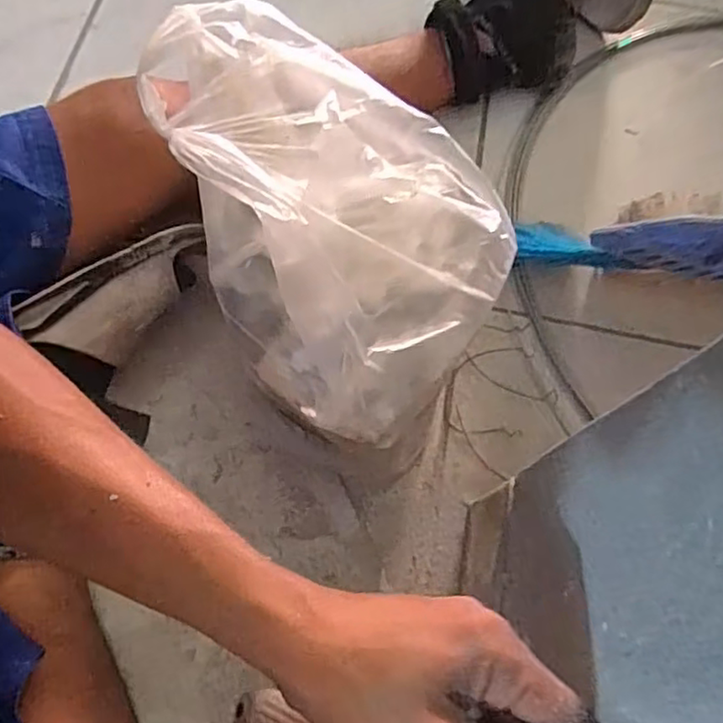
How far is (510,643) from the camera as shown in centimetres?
24.5

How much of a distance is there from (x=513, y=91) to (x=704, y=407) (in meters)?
0.505

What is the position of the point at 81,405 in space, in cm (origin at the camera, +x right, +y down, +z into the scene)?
(-11.8, 1.9, 25.8)

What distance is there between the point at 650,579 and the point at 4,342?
258mm

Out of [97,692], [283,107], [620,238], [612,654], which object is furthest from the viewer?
[620,238]

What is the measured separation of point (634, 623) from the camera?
0.243 meters

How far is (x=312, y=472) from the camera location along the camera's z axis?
1.583 feet

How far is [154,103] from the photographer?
0.366 m

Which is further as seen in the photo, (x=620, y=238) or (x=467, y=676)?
(x=620, y=238)

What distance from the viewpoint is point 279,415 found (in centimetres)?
48.7

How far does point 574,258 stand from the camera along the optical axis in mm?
522

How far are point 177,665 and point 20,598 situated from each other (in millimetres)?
114

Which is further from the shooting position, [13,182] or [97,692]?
[13,182]

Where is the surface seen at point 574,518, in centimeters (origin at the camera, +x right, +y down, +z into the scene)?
(9.3, 7.2, 31.0)

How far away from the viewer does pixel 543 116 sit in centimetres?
65.5

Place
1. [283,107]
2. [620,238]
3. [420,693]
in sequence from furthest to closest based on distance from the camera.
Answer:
1. [620,238]
2. [283,107]
3. [420,693]

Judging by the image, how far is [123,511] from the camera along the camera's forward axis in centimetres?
23.2

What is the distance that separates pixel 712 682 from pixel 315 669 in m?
0.121

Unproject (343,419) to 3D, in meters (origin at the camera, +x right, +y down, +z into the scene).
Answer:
(-0.013, 0.035, 0.386)

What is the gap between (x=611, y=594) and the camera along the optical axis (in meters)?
0.262

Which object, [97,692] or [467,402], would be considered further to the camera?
[467,402]

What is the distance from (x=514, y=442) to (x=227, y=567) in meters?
0.320

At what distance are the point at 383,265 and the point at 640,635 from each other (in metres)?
0.250
